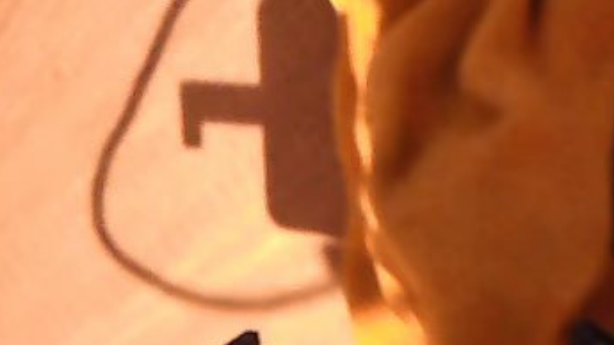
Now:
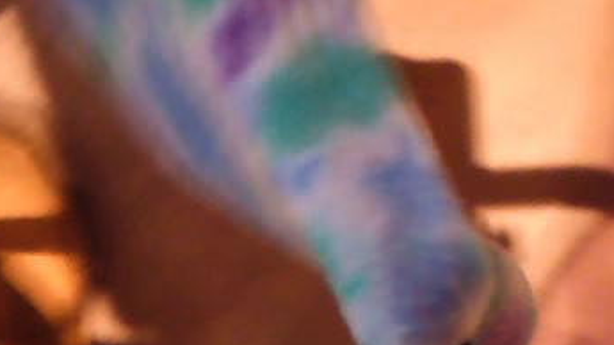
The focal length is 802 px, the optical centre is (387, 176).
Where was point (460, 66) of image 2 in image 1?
out of view
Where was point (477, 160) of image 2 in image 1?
out of view
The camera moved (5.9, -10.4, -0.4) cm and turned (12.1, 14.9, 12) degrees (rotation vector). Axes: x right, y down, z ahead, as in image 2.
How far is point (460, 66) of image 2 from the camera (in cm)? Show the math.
Same point in image 1: out of view, so can't triangulate
Depth by eye ~ 21.0 cm
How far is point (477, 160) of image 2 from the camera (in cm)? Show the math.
Same point in image 1: out of view, so can't triangulate
Depth by eye ~ 21.2 cm
